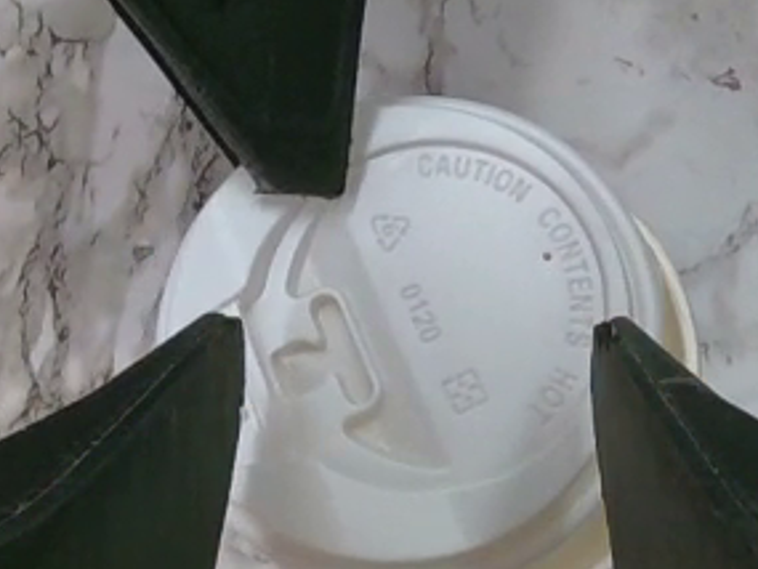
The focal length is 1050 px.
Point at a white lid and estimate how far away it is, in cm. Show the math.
Location: (418, 309)
Opposite edges: (352, 171), (526, 562)
Size in the image = sqrt((526 - 352)**2 + (562 - 171)**2) = 428 px
True size ~ 7.2 cm
Distance = focal length * true size / size in the image = 1050 * 7.2 / 428 = 17.7 cm
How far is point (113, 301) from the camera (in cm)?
31.2
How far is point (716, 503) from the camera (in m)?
0.083
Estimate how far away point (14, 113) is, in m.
0.330
